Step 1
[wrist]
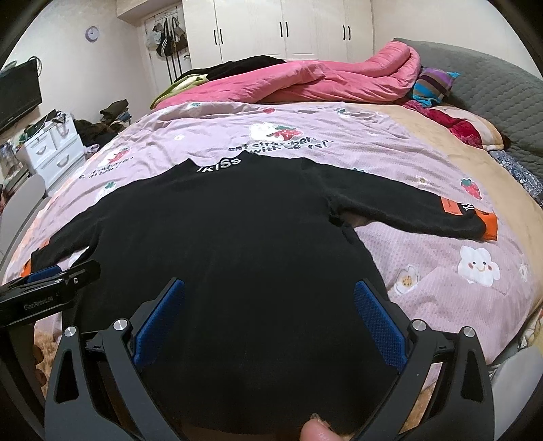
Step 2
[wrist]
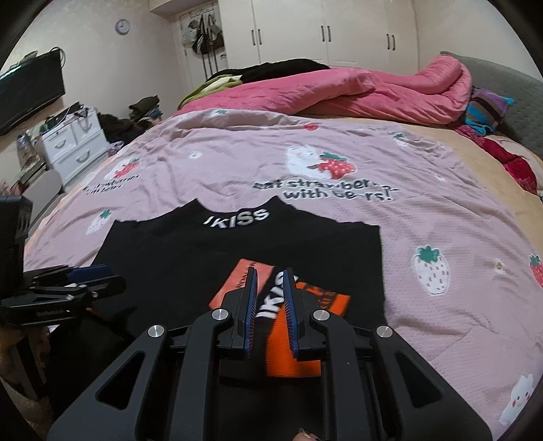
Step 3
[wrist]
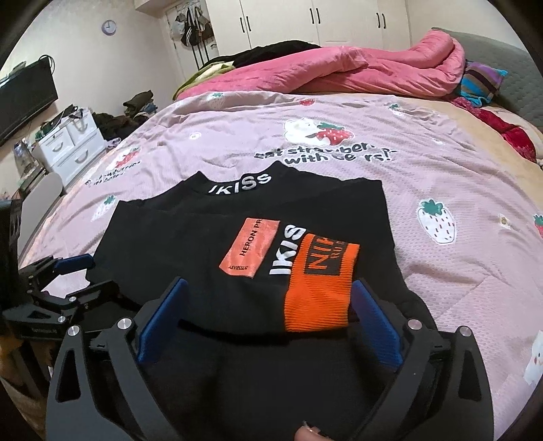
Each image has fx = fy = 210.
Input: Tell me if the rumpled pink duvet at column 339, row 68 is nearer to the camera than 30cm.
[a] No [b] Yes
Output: [a] No
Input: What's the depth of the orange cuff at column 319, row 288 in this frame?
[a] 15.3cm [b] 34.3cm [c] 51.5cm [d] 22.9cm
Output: [a] 15.3cm
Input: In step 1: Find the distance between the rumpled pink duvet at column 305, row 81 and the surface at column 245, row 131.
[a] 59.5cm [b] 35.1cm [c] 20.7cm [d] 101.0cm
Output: [a] 59.5cm
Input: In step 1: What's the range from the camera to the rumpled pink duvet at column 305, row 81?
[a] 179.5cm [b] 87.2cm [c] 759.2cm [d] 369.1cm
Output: [b] 87.2cm
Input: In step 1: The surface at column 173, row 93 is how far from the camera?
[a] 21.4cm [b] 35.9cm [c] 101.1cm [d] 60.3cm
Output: [c] 101.1cm
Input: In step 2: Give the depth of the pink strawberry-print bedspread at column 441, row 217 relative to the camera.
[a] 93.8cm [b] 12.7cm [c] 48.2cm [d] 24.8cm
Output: [d] 24.8cm
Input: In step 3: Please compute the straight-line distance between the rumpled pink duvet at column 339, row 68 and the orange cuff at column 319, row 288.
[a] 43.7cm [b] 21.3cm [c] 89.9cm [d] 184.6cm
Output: [c] 89.9cm
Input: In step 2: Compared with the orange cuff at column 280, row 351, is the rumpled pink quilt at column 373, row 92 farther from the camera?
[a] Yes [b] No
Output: [a] Yes
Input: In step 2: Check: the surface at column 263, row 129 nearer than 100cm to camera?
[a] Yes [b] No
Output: [a] Yes
